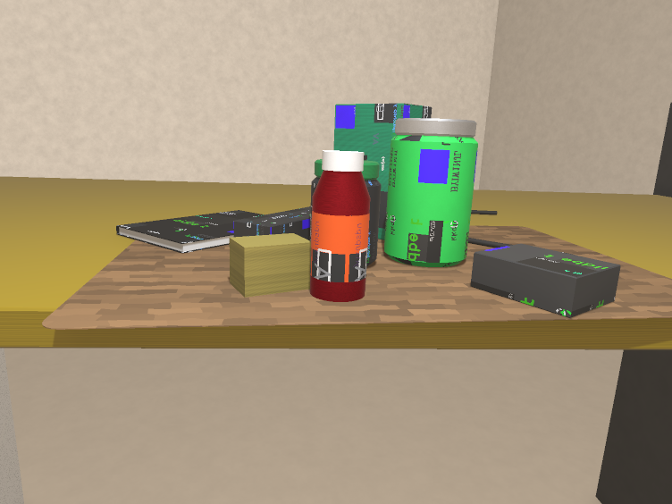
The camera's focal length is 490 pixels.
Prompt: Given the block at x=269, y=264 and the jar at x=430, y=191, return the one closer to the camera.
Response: the block

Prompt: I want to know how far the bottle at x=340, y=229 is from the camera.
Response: 343 mm

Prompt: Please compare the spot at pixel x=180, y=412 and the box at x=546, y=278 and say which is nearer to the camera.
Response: the box at x=546, y=278

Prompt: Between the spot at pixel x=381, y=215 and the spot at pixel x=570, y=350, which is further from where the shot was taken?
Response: the spot at pixel x=570, y=350

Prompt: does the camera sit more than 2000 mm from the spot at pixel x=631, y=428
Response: no

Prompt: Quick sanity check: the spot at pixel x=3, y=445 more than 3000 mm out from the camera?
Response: no

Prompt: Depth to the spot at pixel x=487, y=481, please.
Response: 1503 mm

